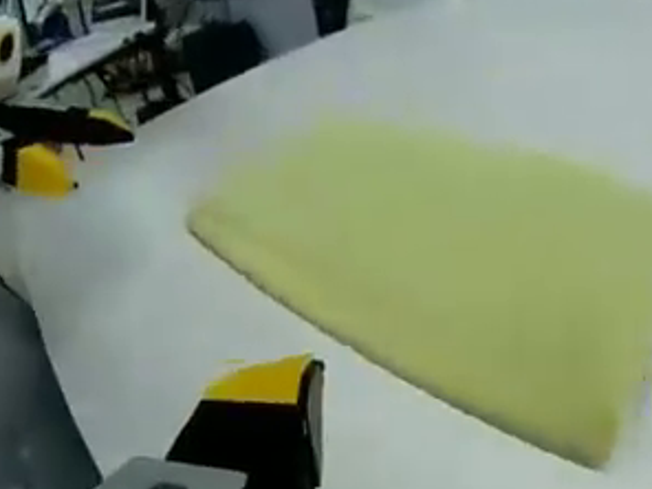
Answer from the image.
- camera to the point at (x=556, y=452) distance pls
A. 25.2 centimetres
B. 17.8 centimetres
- B
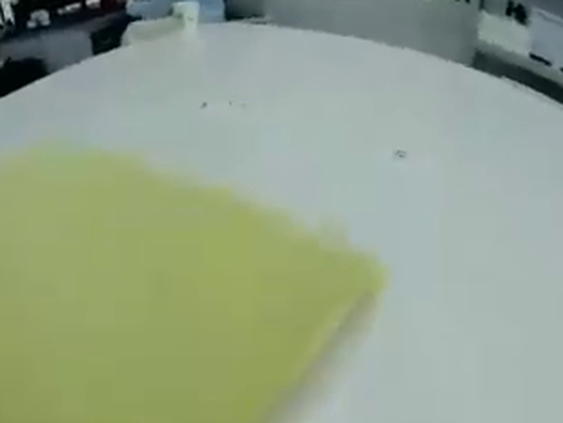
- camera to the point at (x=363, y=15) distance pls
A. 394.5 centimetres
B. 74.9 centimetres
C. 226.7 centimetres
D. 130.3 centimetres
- C
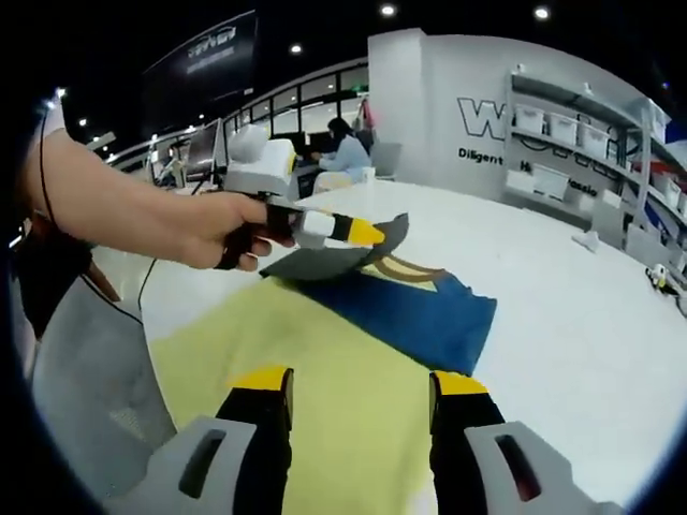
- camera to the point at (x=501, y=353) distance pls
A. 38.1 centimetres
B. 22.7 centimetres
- B
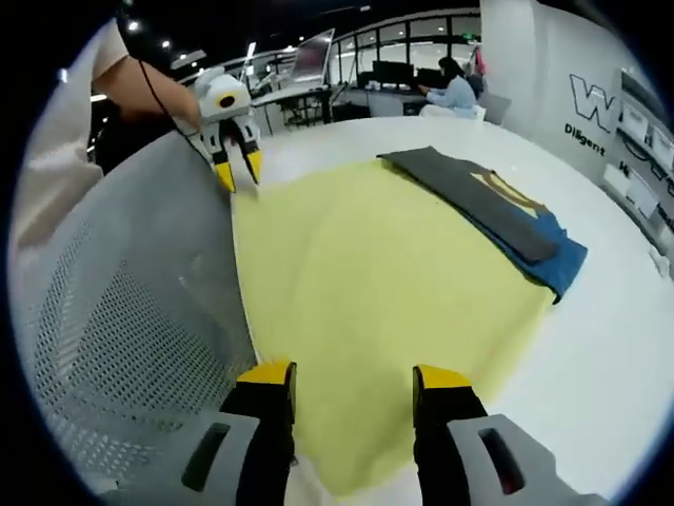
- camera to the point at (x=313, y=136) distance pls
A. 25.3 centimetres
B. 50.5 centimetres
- B
